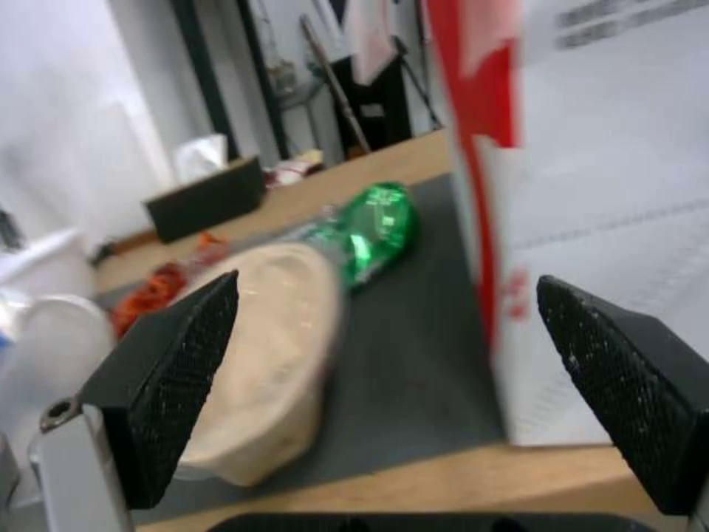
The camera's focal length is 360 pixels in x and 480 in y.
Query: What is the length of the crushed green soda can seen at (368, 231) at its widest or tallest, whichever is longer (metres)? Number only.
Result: 0.108
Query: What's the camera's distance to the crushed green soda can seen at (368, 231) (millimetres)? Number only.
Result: 395
